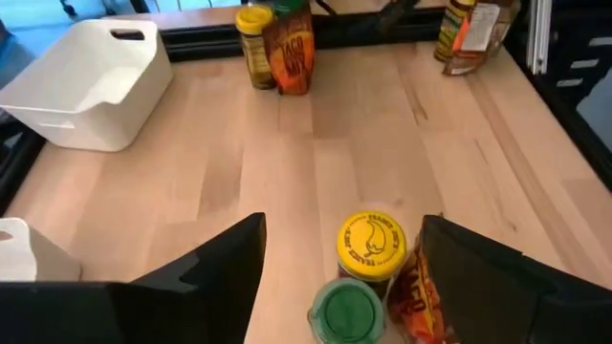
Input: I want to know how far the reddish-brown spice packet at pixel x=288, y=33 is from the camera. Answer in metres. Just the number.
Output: 0.391
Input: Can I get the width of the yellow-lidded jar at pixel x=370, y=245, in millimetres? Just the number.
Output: 47
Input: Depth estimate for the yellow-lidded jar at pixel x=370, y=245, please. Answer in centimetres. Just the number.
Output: 21.1
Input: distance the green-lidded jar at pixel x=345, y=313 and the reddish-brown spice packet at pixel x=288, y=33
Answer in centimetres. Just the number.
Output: 33.6
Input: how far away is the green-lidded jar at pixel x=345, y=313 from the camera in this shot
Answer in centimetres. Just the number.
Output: 18.8
